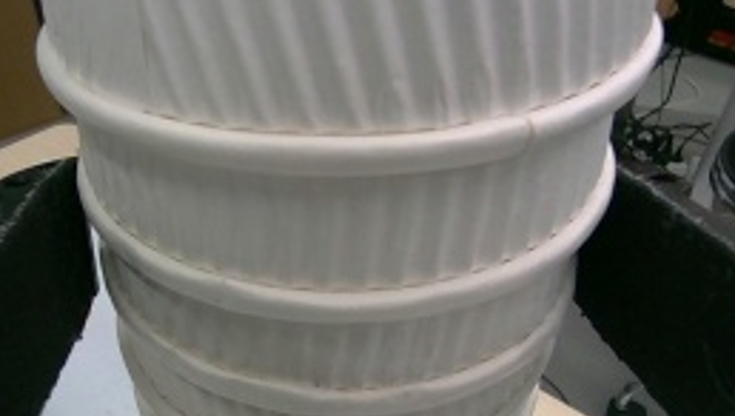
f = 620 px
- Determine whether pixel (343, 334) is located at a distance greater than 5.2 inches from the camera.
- No.
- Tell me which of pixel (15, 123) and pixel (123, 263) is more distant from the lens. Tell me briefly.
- Pixel (15, 123).
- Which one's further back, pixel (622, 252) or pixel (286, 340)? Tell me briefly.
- The farther one is pixel (622, 252).
